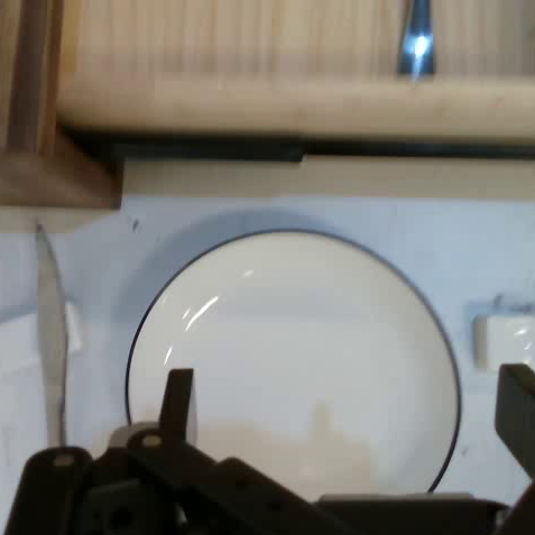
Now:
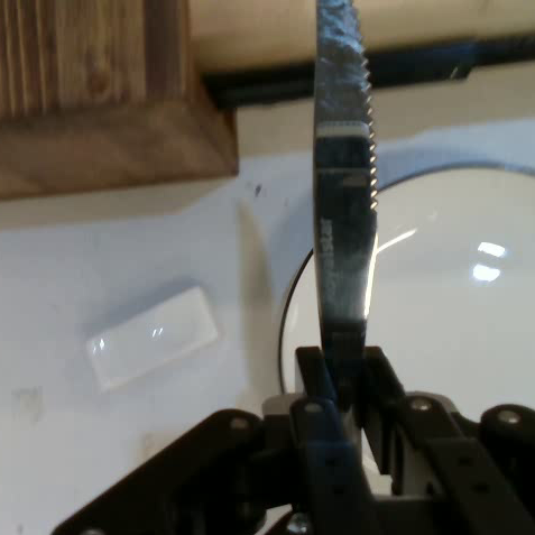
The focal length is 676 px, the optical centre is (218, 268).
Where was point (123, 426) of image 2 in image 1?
out of view
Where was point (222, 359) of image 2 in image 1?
[83, 369]
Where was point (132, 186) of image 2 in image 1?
[25, 205]
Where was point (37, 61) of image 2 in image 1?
out of view
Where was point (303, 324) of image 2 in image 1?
[150, 349]
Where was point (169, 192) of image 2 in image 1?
[57, 214]
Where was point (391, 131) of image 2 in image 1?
[252, 194]
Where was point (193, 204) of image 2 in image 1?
[76, 228]
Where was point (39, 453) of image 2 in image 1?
out of view
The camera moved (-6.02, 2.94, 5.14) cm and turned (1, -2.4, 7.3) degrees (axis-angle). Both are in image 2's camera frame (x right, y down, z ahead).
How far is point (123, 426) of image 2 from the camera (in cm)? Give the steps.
Match in image 1: out of view, so can't triangulate
Depth by eye ≈ 38.4 cm
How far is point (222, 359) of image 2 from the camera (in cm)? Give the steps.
Match in image 1: (83, 369)
Lens distortion: small
Corrected for the turn = (83, 369) rotated by (-1, 2.4, -7.3) degrees = (126, 395)
Parallax in x = 126 - 222 = -96 px
Pixels from centre = 126 - 218 = -92 px
Depth = (focal length × move right - pixels from centre × move ahead) / parallax = (676 × (-6.02) - (-92) × 5.14) / (-96) = (-4069.52 - (-472.88)) / (-96) = -3596.64 / (-96) = 37.5 cm
